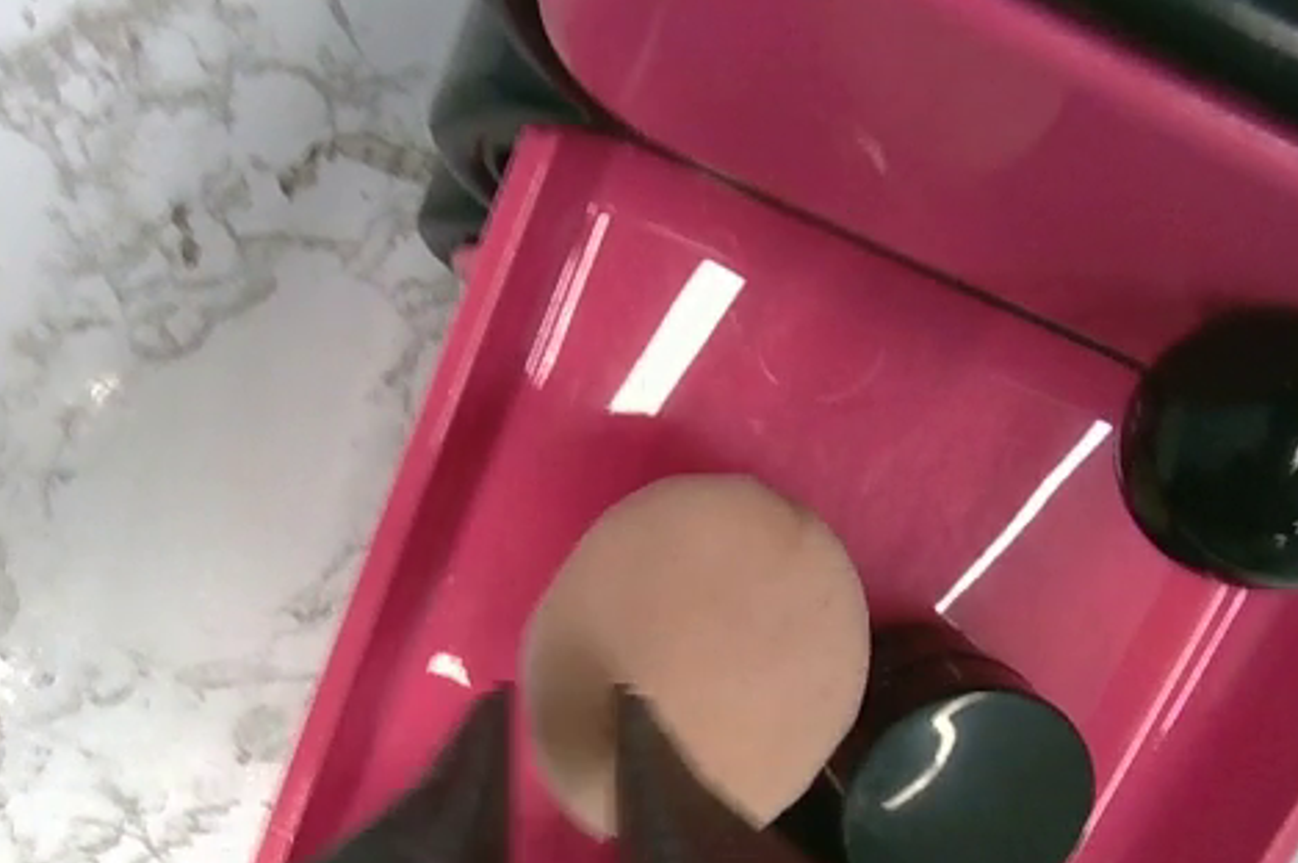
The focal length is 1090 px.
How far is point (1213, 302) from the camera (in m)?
0.115
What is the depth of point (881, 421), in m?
0.191
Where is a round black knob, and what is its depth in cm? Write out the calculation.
Position in the image: (1285, 435)
Edge pixels: (1282, 308), (1282, 585)
Span in pixels = 585 - 308 = 277 px
Actual span ≈ 2.8 cm
Depth = focal length * actual span / span in pixels = 1090 * 2.8 / 277 = 11.0 cm
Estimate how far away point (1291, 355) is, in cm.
10.7
